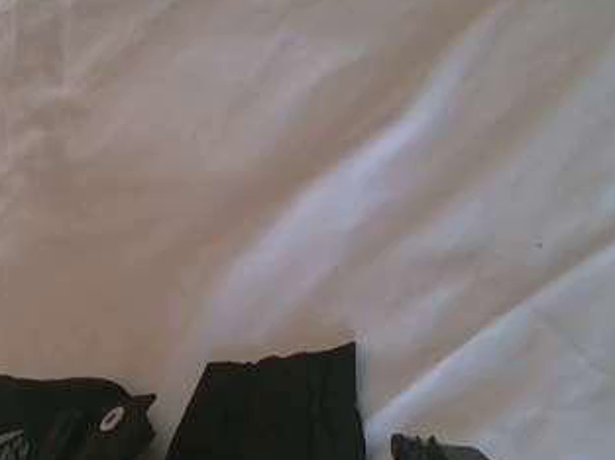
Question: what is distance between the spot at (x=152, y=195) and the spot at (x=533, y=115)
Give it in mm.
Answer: Looks like 308 millimetres.

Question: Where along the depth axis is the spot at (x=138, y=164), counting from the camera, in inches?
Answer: Depth: 25.2 inches.

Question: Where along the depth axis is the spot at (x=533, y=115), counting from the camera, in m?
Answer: The spot at (x=533, y=115) sits about 0.400 metres away.

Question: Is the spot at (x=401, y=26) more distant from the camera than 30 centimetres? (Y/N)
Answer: Y

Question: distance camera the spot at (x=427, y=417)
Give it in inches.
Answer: I'd say 13.6 inches.

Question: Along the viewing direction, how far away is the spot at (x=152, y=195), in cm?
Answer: 60.2 centimetres, roughly.

